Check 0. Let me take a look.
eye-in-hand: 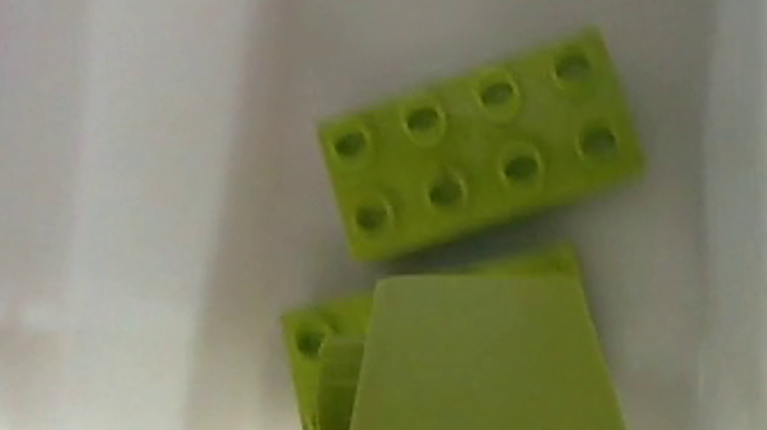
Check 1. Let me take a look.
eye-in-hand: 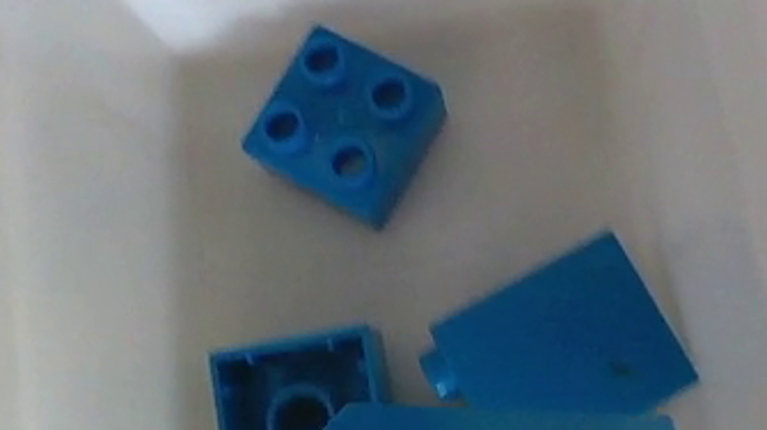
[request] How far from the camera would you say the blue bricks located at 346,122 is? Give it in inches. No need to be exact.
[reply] approx. 7 inches
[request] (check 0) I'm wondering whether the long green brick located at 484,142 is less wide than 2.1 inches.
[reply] yes
